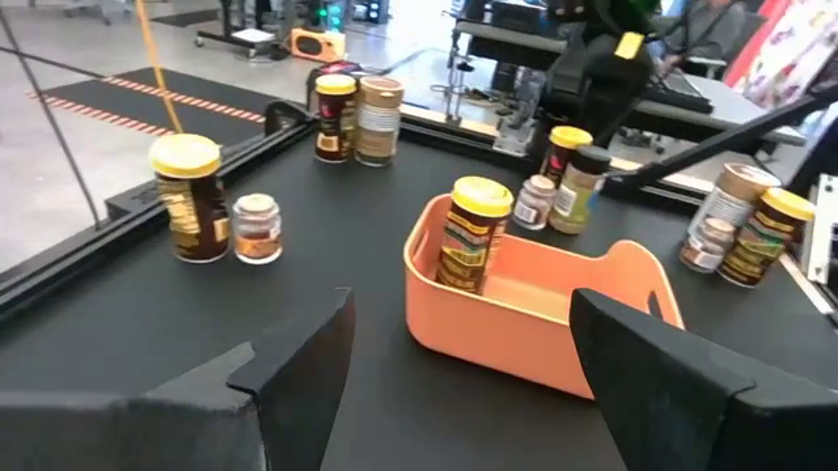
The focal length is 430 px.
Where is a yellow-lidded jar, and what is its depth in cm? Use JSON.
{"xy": [481, 196], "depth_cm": 33.9}
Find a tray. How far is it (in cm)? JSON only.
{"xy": [502, 329], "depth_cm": 29.5}
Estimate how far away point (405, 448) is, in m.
0.275
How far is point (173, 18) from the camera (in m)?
4.551
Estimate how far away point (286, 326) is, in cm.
8.3
